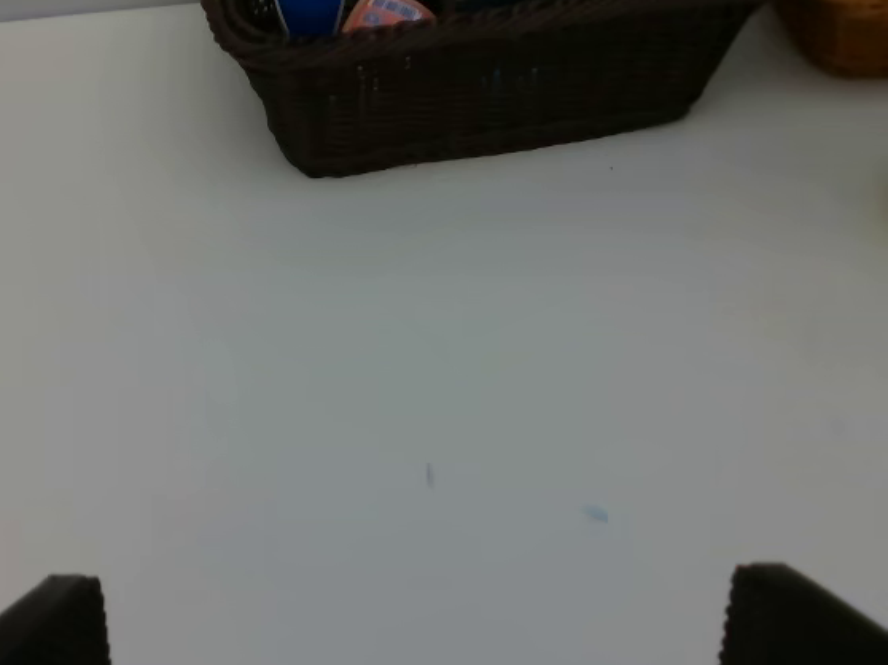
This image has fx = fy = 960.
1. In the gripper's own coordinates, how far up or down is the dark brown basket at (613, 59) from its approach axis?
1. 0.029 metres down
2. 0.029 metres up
2
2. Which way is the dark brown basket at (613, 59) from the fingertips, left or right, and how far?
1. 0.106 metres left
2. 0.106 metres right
2
